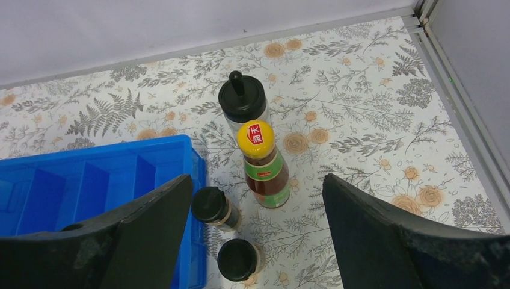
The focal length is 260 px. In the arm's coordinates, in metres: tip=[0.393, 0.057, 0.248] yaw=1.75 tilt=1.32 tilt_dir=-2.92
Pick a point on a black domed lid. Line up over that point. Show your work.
Black domed lid: pixel (241, 96)
Going straight down, the gripper lands at: (282, 233)
Error right in the image: about -0.040 m
Error up in the image: about 0.156 m
Image right, in the arm's axes = (cos(yaw), sin(yaw)) = (cos(1.75), sin(1.75)) = (-0.178, 0.984)
Image up, in the arm's axes = (-sin(yaw), cos(yaw)) = (-0.984, -0.178)
Move = error right * image right + error up * image up = -0.040 * (-0.178, 0.984) + 0.156 * (-0.984, -0.178) = (-0.146, -0.067) m
Goal = tip + move = (0.393, 0.057) + (-0.146, -0.067) = (0.247, -0.010) m
Distance to move = sqrt((-0.146)^2 + (-0.067)^2) = 0.161 m
Lined up before the move (within 0.02 m)? 0.161 >= 0.02, so no
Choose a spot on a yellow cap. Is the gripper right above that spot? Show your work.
Yellow cap: pixel (255, 133)
Going straight down, the gripper lands at: (282, 233)
Error right in the image: about -0.009 m
Error up in the image: about 0.058 m
Image right, in the arm's axes = (cos(yaw), sin(yaw)) = (cos(1.75), sin(1.75)) = (-0.178, 0.984)
Image up, in the arm's axes = (-sin(yaw), cos(yaw)) = (-0.984, -0.178)
Move = error right * image right + error up * image up = -0.009 * (-0.178, 0.984) + 0.058 * (-0.984, -0.178) = (-0.055, -0.019) m
Goal = tip + move = (0.393, 0.057) + (-0.055, -0.019) = (0.338, 0.038) m
Distance to move = sqrt((-0.055)^2 + (-0.019)^2) = 0.058 m
Lined up (within 0.02 m)? 0.058 >= 0.02, so no
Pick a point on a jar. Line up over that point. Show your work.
Jar: pixel (215, 211)
Going straight down, the gripper lands at: (282, 233)
Error right in the image: about -0.067 m
Error up in the image: about 0.011 m
Image right, in the arm's axes = (cos(yaw), sin(yaw)) = (cos(1.75), sin(1.75)) = (-0.178, 0.984)
Image up, in the arm's axes = (-sin(yaw), cos(yaw)) = (-0.984, -0.178)
Move = error right * image right + error up * image up = -0.067 * (-0.178, 0.984) + 0.011 * (-0.984, -0.178) = (0.001, -0.068) m
Goal = tip + move = (0.393, 0.057) + (0.001, -0.068) = (0.394, -0.011) m
Distance to move = sqrt(0.001^2 + (-0.068)^2) = 0.068 m
Lined up before the move (within 0.02 m)? 0.068 >= 0.02, so no
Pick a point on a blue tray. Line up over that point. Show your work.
Blue tray: pixel (62, 186)
Going straight down, the gripper lands at: (282, 233)
Error right in the image: about -0.364 m
Error up in the image: about 0.076 m
Image right, in the arm's axes = (cos(yaw), sin(yaw)) = (cos(1.75), sin(1.75)) = (-0.178, 0.984)
Image up, in the arm's axes = (-sin(yaw), cos(yaw)) = (-0.984, -0.178)
Move = error right * image right + error up * image up = -0.364 * (-0.178, 0.984) + 0.076 * (-0.984, -0.178) = (-0.010, -0.372) m
Goal = tip + move = (0.393, 0.057) + (-0.010, -0.372) = (0.383, -0.315) m
Distance to move = sqrt((-0.010)^2 + (-0.372)^2) = 0.372 m
Lined up before the move (within 0.02 m)? 0.372 >= 0.02, so no
